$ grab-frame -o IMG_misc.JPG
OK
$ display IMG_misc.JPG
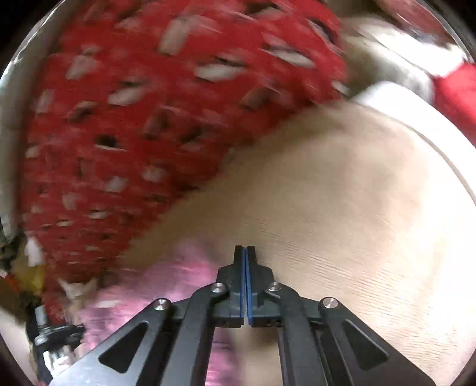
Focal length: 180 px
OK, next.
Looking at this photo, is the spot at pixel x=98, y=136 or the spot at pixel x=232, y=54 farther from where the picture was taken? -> spot at pixel x=98, y=136
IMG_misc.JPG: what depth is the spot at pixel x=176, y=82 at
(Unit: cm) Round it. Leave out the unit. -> 13
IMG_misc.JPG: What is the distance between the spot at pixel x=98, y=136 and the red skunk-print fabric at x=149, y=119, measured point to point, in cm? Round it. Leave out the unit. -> 6
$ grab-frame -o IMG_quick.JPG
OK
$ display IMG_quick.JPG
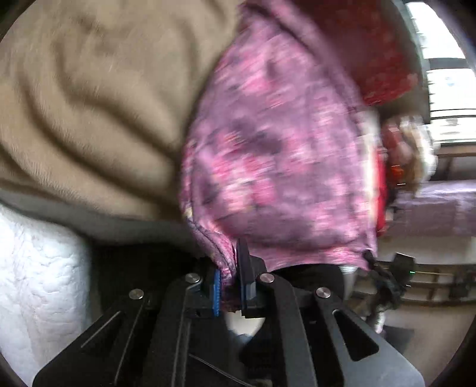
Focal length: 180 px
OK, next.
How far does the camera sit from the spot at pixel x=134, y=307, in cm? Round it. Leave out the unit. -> 5
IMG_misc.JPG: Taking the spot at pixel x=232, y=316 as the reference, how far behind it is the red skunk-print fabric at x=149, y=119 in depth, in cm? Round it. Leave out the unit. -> 8
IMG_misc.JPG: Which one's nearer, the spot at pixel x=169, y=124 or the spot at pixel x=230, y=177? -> spot at pixel x=169, y=124
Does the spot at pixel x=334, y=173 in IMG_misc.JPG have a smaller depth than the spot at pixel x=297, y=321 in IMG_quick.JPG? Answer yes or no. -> no
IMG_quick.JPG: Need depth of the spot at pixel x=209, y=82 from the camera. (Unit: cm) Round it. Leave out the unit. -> 12
